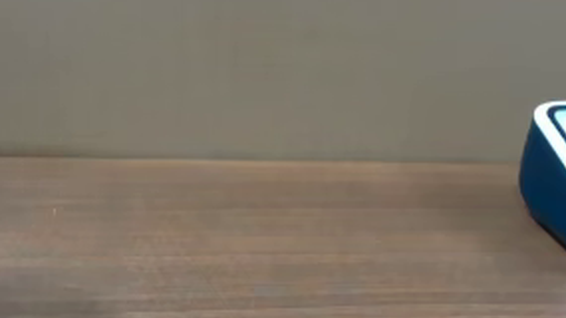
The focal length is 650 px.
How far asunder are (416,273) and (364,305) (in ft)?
0.189

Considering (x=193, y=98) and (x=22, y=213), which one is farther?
(x=193, y=98)

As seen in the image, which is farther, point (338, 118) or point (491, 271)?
point (338, 118)

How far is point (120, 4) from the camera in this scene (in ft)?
1.886

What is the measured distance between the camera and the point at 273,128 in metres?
0.624

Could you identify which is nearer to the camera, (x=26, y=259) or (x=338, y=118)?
(x=26, y=259)

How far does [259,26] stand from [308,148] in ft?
0.409

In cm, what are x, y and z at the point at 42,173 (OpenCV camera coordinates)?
(-22.0, 1.4, 58.3)

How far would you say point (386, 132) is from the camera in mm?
628

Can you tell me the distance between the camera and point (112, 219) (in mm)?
509

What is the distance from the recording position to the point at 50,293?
1.362 feet

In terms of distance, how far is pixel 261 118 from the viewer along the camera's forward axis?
2.033ft

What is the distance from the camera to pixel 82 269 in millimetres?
441

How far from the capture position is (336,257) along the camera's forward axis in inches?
18.54

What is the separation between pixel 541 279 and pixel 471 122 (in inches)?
8.26

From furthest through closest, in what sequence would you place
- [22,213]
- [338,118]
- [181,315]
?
[338,118]
[22,213]
[181,315]

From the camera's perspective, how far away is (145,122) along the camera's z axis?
0.619 meters

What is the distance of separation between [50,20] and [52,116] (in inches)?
3.53

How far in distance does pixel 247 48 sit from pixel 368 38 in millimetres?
108

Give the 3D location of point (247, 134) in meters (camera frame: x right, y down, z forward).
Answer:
(-0.035, -0.023, 0.626)

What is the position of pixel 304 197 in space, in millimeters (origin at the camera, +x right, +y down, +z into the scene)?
(18, 34, 555)

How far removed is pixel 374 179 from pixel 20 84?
13.33 inches

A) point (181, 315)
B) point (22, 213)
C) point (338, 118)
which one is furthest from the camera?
point (338, 118)
